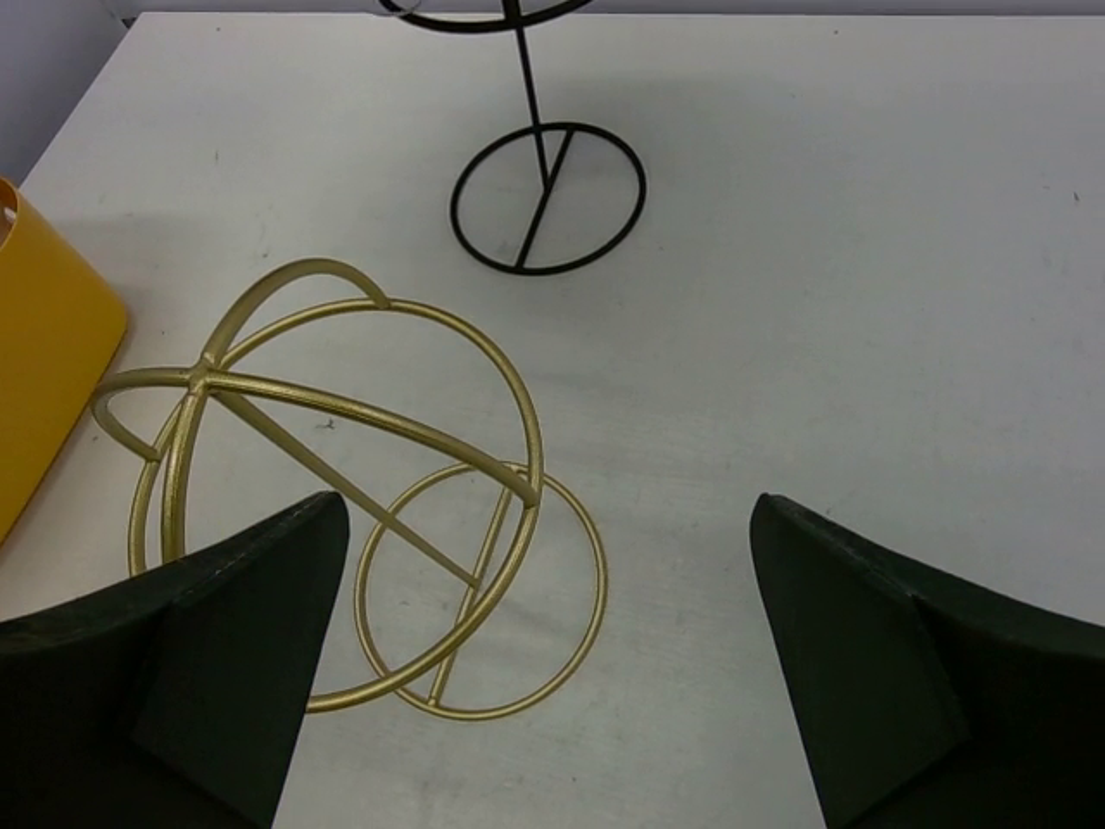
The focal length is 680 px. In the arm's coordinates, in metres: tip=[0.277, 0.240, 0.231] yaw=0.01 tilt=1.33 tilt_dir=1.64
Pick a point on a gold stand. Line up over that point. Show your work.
Gold stand: pixel (209, 380)
Spot straight below the gripper: (633, 639)
Offset right in the picture ≈ -0.076 m
Offset up in the picture ≈ 0.028 m
Picture right, in the arm's axes = (cos(yaw), sin(yaw)) = (cos(0.01), sin(0.01)) = (1.000, 0.010)
Picture up, in the arm's axes = (-sin(yaw), cos(yaw)) = (-0.010, 1.000)
Move = offset right * picture right + offset up * picture up = -0.076 * (1.000, 0.010) + 0.028 * (-0.010, 1.000) = (-0.076, 0.027) m
Target = tip + move = (0.277, 0.240) + (-0.076, 0.027) = (0.201, 0.267) m
Length of the move = sqrt((-0.076)^2 + 0.027^2) = 0.081 m
Lined up to begin with (within 0.02 m)? 0.081 >= 0.02, so no
